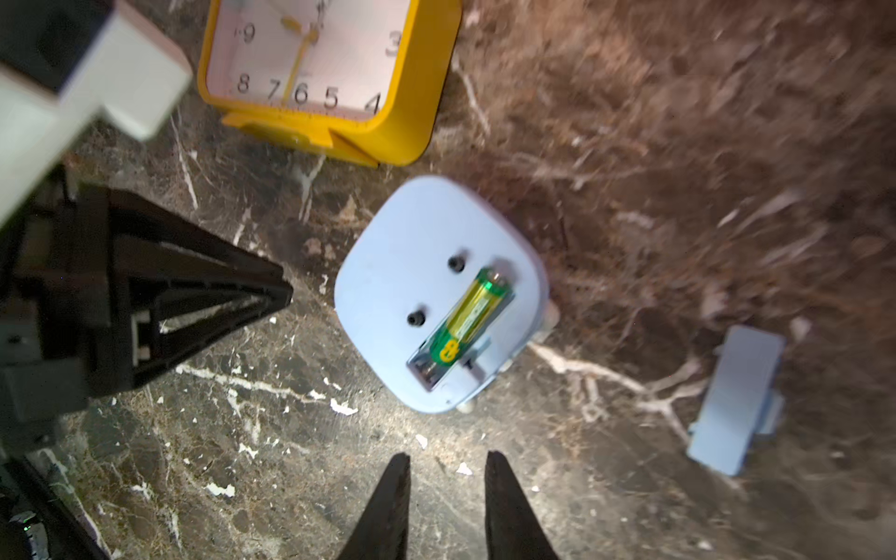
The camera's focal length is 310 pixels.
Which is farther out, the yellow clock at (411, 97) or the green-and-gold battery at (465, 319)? I'd go with the yellow clock.
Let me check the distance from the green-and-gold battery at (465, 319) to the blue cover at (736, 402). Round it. I get 0.12m.
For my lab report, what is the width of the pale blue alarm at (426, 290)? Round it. Something like 0.09m.
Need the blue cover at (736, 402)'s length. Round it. I'd guess 0.06m.
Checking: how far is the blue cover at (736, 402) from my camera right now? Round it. About 0.13m from the camera.
